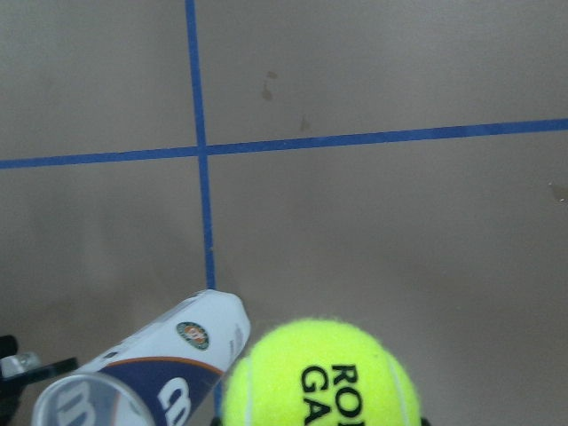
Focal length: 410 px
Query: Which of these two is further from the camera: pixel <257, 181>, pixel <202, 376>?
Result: pixel <257, 181>
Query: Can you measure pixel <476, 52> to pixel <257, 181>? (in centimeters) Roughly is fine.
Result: about 23 centimetres
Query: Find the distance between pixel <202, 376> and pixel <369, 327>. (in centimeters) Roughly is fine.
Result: about 18 centimetres
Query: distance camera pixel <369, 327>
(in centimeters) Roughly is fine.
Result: about 40 centimetres
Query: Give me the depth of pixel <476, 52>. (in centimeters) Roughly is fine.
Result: about 37 centimetres
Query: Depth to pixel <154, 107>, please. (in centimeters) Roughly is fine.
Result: about 43 centimetres
